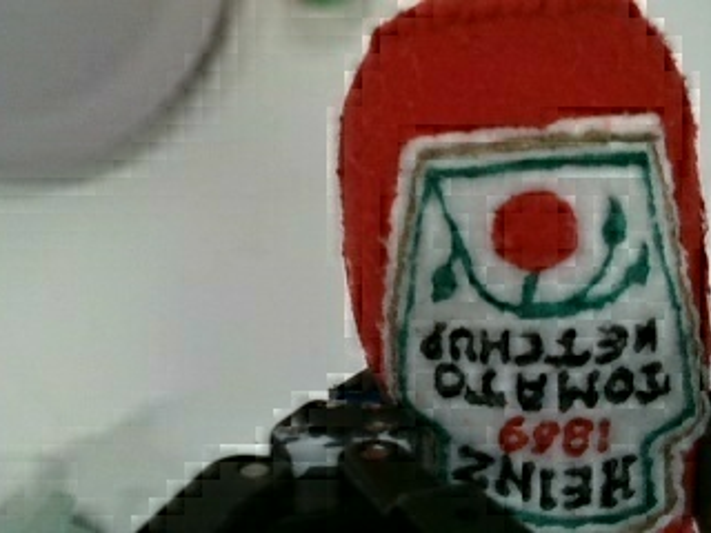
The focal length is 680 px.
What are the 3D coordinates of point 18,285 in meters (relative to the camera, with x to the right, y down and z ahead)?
(-0.175, 0.010, 0.364)

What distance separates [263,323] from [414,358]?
8.98 inches

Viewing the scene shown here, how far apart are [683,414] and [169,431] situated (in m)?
0.271

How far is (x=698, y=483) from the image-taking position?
0.411 feet

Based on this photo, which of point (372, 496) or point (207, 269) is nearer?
point (372, 496)

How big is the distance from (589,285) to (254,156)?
0.847 ft

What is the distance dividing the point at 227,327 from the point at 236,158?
8.8 centimetres

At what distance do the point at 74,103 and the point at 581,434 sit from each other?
0.316 metres

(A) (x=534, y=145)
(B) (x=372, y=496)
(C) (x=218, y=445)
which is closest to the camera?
(B) (x=372, y=496)

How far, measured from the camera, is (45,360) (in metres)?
0.356

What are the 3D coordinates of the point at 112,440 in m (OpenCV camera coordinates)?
(-0.121, 0.087, 0.346)

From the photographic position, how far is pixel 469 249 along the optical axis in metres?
0.130

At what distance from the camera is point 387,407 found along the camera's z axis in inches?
4.98

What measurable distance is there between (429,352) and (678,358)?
0.047m

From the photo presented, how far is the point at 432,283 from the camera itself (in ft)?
0.431

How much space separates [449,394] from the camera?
130mm

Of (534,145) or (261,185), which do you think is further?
(261,185)

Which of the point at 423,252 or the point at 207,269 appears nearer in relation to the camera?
the point at 423,252

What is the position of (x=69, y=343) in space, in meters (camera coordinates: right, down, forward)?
(-0.146, 0.039, 0.357)

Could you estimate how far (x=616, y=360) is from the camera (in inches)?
5.02

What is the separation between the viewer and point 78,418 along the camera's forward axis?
0.350 metres

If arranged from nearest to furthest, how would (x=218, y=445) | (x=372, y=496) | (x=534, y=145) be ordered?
(x=372, y=496) → (x=534, y=145) → (x=218, y=445)

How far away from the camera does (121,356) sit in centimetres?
35.4
